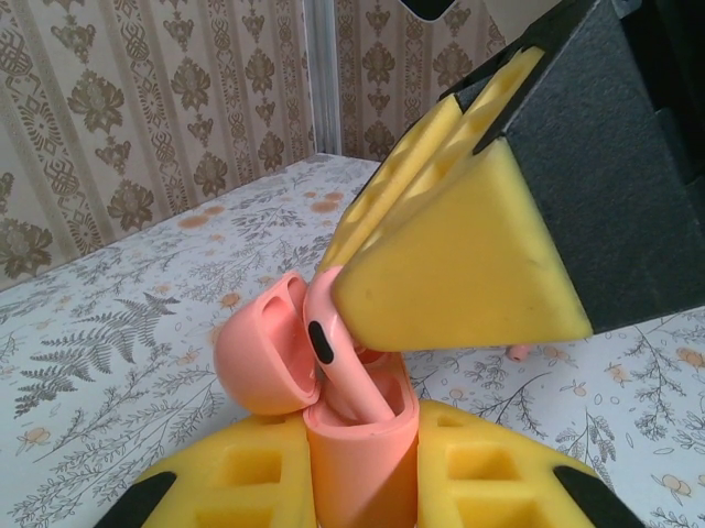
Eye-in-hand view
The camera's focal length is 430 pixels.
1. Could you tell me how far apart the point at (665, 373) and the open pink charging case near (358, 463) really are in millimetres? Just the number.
348
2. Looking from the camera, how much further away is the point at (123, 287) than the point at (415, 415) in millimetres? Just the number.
378
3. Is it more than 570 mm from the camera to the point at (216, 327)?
no
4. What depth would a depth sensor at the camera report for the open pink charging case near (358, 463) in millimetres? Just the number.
69
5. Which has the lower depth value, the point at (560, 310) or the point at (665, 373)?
point at (560, 310)
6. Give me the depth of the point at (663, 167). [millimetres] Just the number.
71
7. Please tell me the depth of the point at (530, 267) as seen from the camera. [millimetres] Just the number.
65
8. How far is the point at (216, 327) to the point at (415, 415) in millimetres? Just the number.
347
